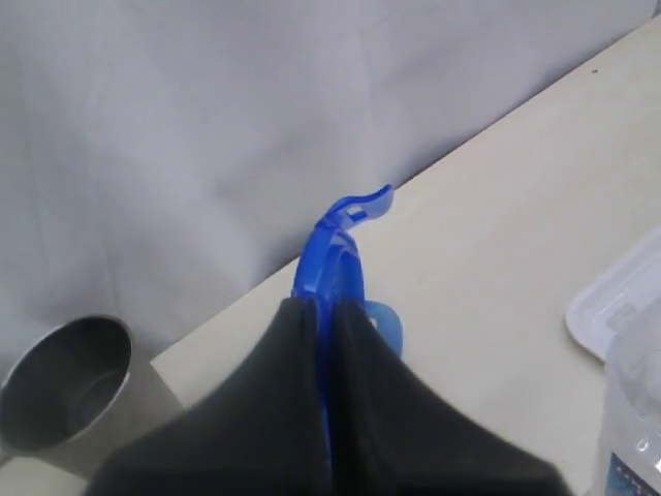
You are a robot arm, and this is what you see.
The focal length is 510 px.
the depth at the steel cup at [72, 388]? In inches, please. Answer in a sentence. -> From where the picture was taken, the steel cup at [72, 388] is about 13.9 inches away.
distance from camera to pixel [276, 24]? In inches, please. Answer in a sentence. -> The depth of pixel [276, 24] is 16.0 inches.
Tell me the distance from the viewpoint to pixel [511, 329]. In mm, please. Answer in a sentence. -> From the viewpoint of this photo, pixel [511, 329] is 409 millimeters away.
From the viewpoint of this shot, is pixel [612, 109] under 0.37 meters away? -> No
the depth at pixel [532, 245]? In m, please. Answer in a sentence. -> In camera coordinates, pixel [532, 245] has a depth of 0.460 meters.
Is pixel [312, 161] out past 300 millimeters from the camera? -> Yes
